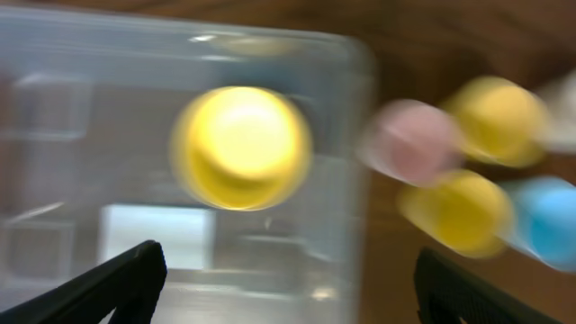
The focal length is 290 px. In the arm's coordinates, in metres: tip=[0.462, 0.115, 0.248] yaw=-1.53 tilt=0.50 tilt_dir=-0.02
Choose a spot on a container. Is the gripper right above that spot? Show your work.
Container: pixel (91, 118)
Where the gripper would land: (279, 205)
Offset right in the image ≈ -0.225 m
Offset up in the image ≈ 0.102 m
Image right, in the arm's axes = (cos(yaw), sin(yaw)) = (cos(-1.53), sin(-1.53)) = (0.041, -0.999)
Image up, in the arm's axes = (-sin(yaw), cos(yaw)) = (0.999, 0.041)
Move = offset right × image right + offset up × image up = -0.225 × (0.041, -0.999) + 0.102 × (0.999, 0.041) = (0.093, 0.229) m
New position = tip + move = (0.462, 0.115) + (0.093, 0.229) = (0.555, 0.344) m
Length of the move = √(0.093² + 0.229²) = 0.247 m
Lined up (within 0.02 m)? 0.247 ≥ 0.02, so no
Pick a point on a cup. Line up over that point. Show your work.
Cup: pixel (241, 146)
Where the gripper would land: (279, 205)
Offset right in the image ≈ -0.039 m
Offset up in the image ≈ 0.064 m
Image right, in the arm's axes = (cos(yaw), sin(yaw)) = (cos(-1.53), sin(-1.53)) = (0.041, -0.999)
Image up, in the arm's axes = (-sin(yaw), cos(yaw)) = (0.999, 0.041)
Move = offset right × image right + offset up × image up = -0.039 × (0.041, -0.999) + 0.064 × (0.999, 0.041) = (0.062, 0.042) m
New position = tip + move = (0.462, 0.115) + (0.062, 0.042) = (0.524, 0.157) m
Length of the move = √(0.062² + 0.042²) = 0.075 m
Lined up to begin with (within 0.02 m)? 0.075 ≥ 0.02, so no
